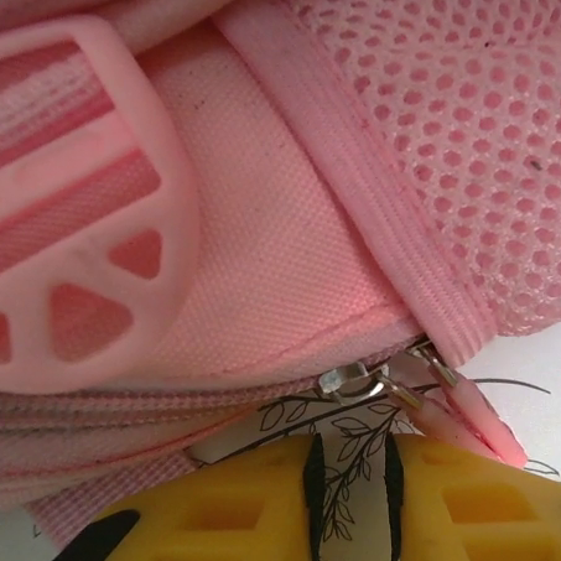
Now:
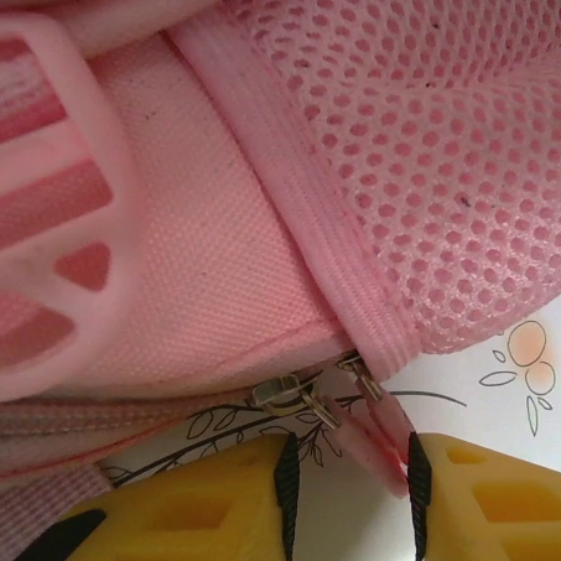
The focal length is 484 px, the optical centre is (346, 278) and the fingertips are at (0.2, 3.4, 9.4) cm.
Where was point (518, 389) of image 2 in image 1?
out of view
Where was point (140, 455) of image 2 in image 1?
[216, 446]
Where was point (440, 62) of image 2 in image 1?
[499, 18]
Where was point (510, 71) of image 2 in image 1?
out of view
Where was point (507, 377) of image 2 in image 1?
out of view
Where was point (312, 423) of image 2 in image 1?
[385, 414]
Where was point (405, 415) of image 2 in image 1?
[487, 403]
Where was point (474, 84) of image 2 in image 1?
[540, 37]
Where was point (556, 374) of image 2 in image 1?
out of view
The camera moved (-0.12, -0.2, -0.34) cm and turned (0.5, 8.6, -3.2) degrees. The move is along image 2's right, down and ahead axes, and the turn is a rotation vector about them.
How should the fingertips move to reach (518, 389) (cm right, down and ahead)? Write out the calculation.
Same point in image 1: out of view, so can't triangulate
Estimated depth ≈ 12.2 cm
Right of the camera = (x − centre x) × depth / focal length = (518 − 346) × 12.2 / 484 = 4.3 cm
Down from the camera = (y − centre y) × depth / focal length = (389 − 278) × 12.2 / 484 = 2.8 cm
Offset = (right, down, depth) − fingertips = (4.3, 2.8, 12.2) − (0.2, 3.4, 9.4) = (4.1, -0.6, 2.8) cm
Is that point where the fingertips would close? no
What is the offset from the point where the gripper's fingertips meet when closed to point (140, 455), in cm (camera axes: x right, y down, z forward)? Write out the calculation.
Same point in image 1: (216, 446)
Lens distortion: small, but the parallax is too slight for a reliable depth
Estimated depth ≈ 9.0 cm
Right of the camera = (x − centre x) × depth / focal length = (140 − 346) × 9.0 / 484 = -3.8 cm
Down from the camera = (y − centre y) × depth / focal length = (455 − 278) × 9.0 / 484 = 3.3 cm
Offset = (right, down, depth) − fingertips = (-3.8, 3.3, 9.0) − (0.2, 3.4, 9.4) = (-4.0, -0.1, -0.4) cm
Is that point where the fingertips would close? maybe
